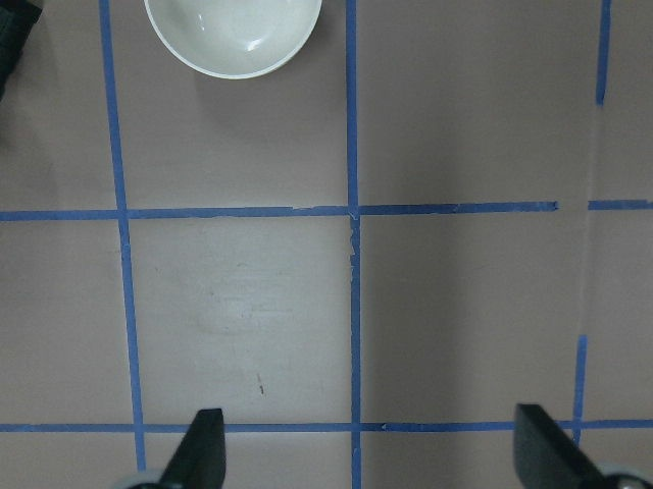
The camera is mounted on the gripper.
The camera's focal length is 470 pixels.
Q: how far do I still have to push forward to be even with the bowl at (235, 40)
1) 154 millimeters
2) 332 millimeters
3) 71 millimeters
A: 2
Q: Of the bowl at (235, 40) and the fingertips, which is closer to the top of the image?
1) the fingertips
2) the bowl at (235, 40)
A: 2
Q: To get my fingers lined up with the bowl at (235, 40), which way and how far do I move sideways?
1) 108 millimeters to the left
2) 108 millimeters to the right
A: 1
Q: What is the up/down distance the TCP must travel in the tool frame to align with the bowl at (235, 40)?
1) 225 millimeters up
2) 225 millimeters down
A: 1
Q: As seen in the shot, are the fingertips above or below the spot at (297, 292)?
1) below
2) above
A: 1
